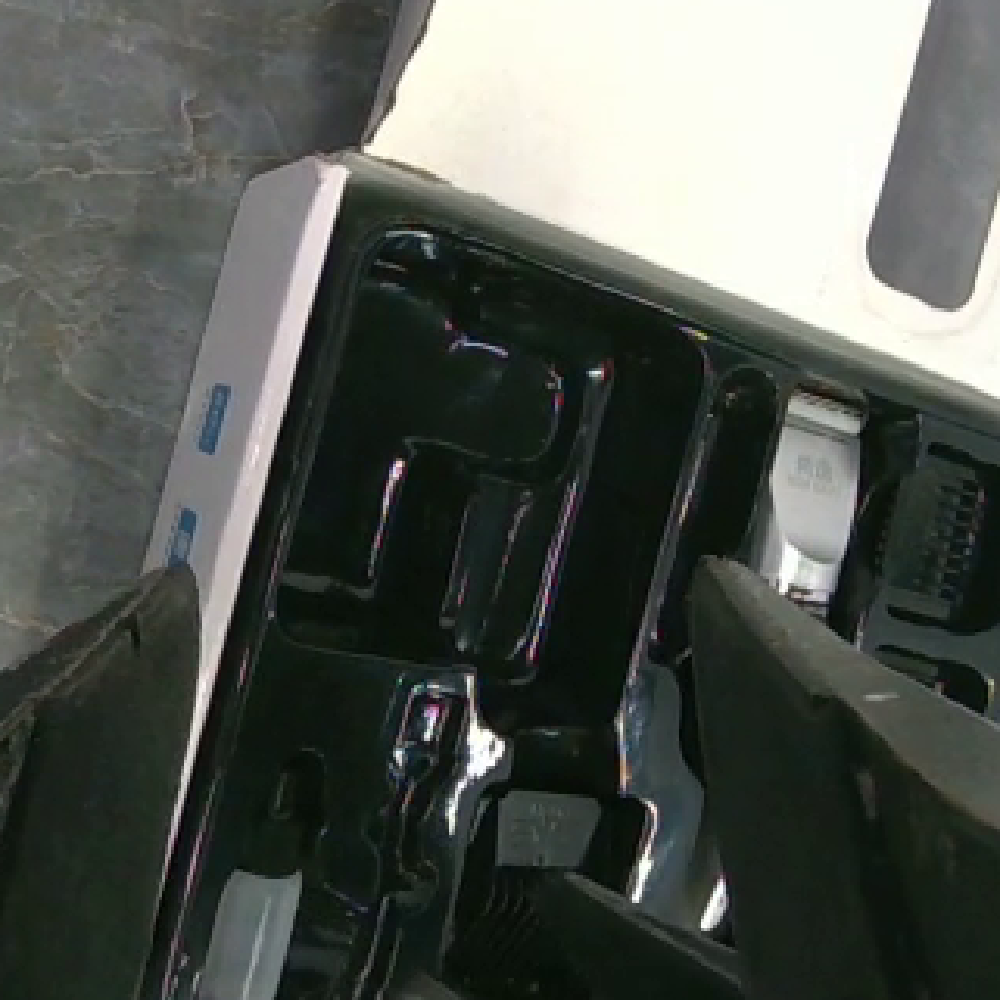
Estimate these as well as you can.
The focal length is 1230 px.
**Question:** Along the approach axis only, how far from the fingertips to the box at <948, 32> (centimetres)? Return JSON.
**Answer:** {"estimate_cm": 21.0}

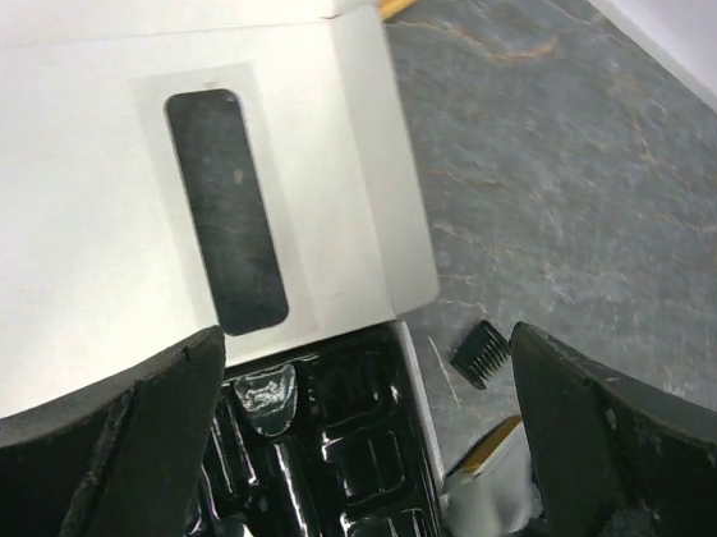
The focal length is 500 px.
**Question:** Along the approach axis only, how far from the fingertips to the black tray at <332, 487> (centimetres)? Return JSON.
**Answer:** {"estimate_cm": 2.7}

